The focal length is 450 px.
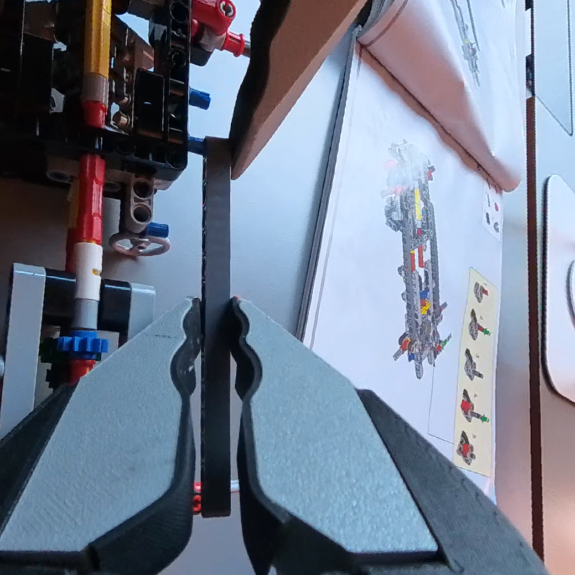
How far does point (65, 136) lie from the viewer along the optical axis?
0.122m

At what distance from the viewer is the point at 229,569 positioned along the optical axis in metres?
0.177

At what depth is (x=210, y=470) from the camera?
0.122 metres

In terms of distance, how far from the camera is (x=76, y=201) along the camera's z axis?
13.1 centimetres

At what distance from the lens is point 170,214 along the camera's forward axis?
19.7 cm

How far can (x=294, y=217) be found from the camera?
0.252m

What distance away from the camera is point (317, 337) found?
239mm

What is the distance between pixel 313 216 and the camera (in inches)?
10.36
